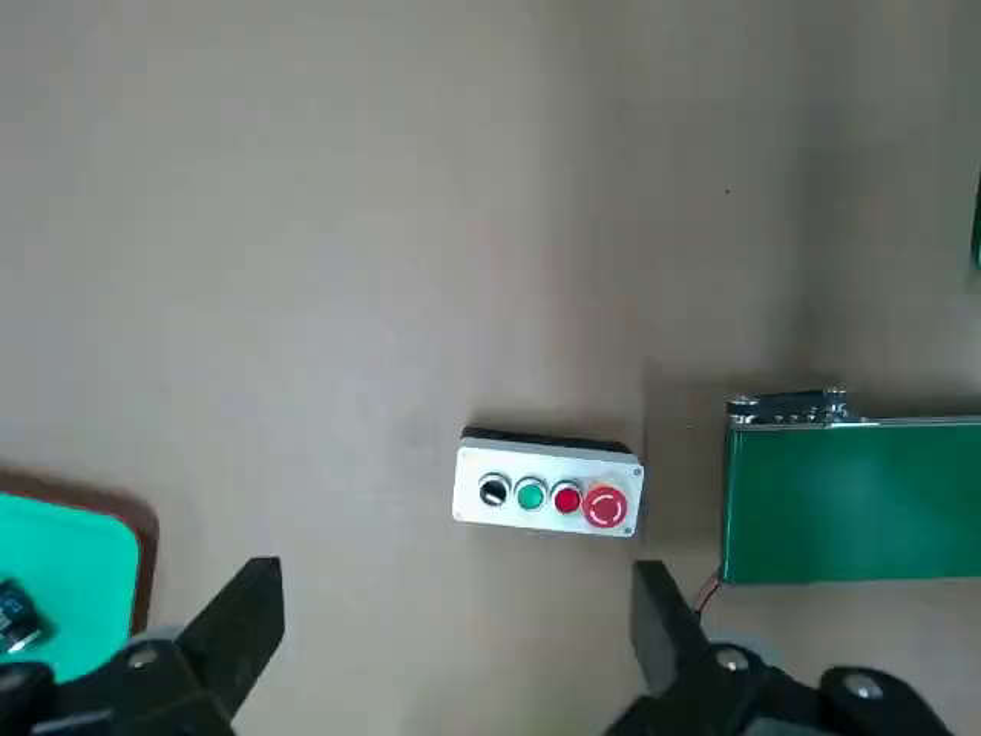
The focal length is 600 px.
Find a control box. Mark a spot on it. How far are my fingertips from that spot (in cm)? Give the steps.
Where the fingertips would meet: pixel (461, 569), depth ~ 15.6 cm
Control box: pixel (529, 482), depth ~ 53.2 cm
Forward = object depth - fingertip depth = 53.2 - 15.6 = 37.6 cm
Right of the fingertips ~ 4.1 cm
Down from the fingertips ~ 4.4 cm
Total distance = sqrt(forward**2 + right**2 + down**2) = sqrt(37.6**2 + 4.1**2 + 4.4**2) = 38.1 cm
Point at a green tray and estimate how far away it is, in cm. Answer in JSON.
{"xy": [72, 558], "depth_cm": 60.7}
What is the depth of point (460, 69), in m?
0.537
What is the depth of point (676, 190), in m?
0.558
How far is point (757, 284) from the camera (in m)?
0.575
